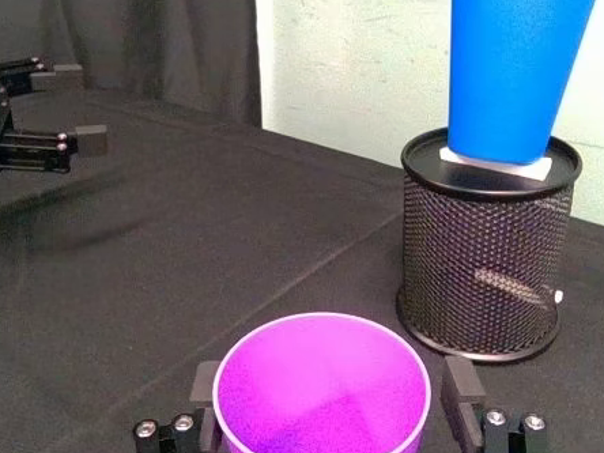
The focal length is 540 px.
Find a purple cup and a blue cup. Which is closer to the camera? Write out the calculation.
Purple cup: at (324, 392), depth ~ 16.9 cm
Blue cup: at (520, 17), depth ~ 21.6 cm
Comparison: 16.9 < 21.6
Answer: purple cup
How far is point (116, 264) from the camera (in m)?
0.373
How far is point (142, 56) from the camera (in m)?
0.869
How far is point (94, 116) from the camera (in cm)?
69.7
